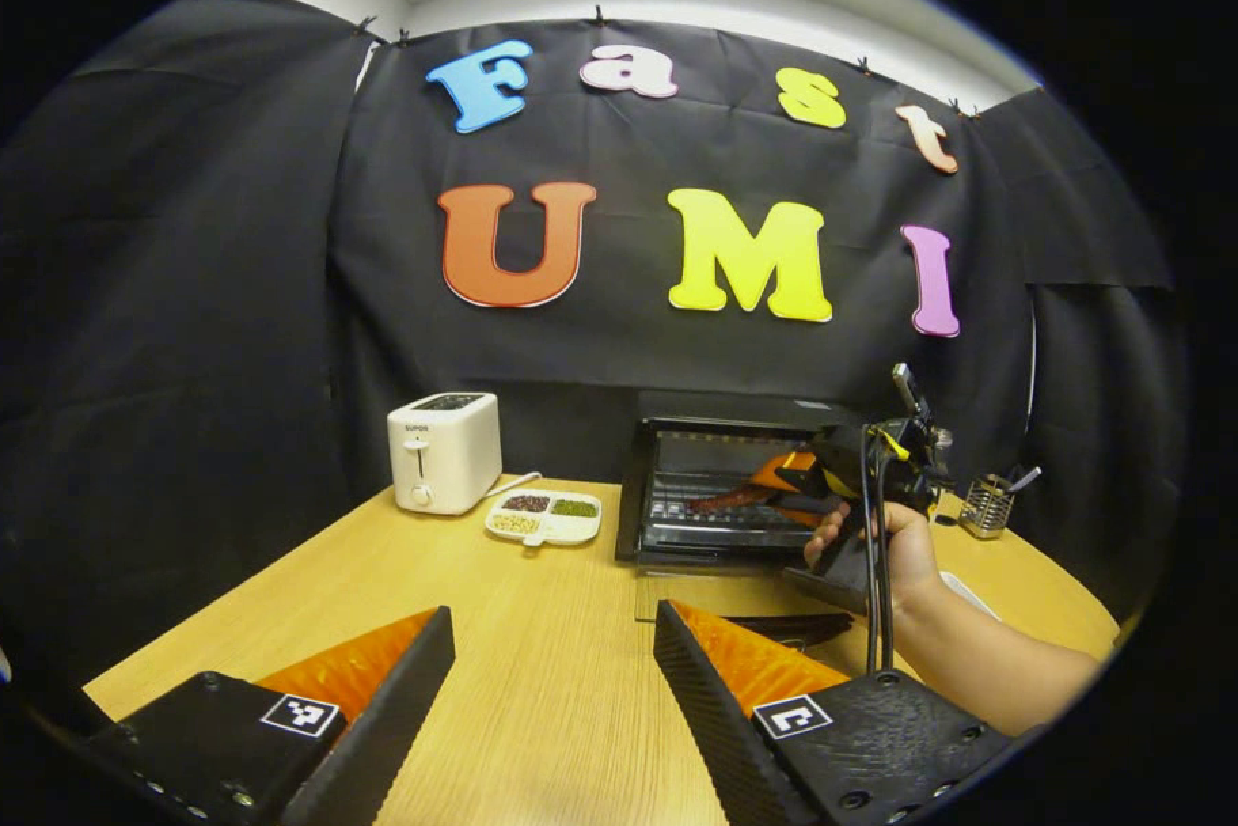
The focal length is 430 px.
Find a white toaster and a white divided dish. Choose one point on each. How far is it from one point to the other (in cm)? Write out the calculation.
White toaster: at (443, 428), depth ≈ 51.9 cm
White divided dish: at (521, 519), depth ≈ 54.7 cm
Gap in the image plane ≈ 16.3 cm
Depth gap = 54.7 - 51.9 = 2.8 cm
Distance = sqrt(gap in the image plane^2 + depth gap^2) = sqrt(16.3^2 + 2.8^2) = 16.5 cm
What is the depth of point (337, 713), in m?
0.063
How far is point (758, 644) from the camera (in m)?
0.104
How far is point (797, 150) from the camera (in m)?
0.645
